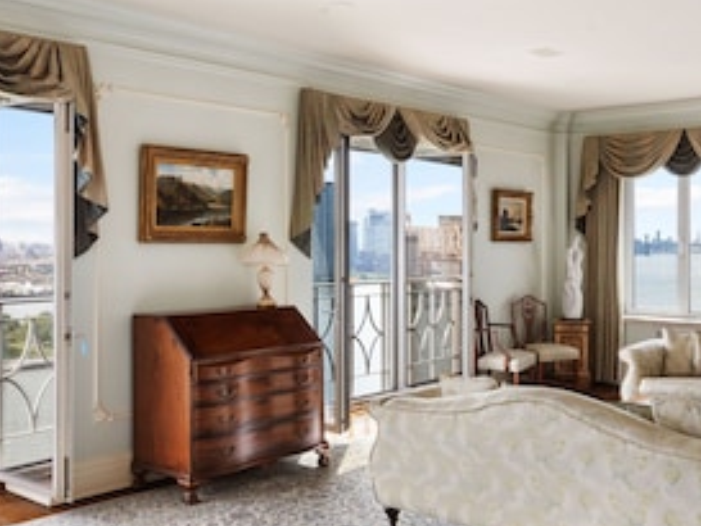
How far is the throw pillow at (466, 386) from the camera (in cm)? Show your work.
Opposite edges: (439, 386), (498, 382)
Real size ≈ 30.6 cm
Size in the image = √((498 - 439)² + (386 - 382)²) = 59 px
Focal length ≈ 850 px
Distance from the camera = focal length × real size / size in the image = 850 × 30.6 / 59 = 440.8 cm
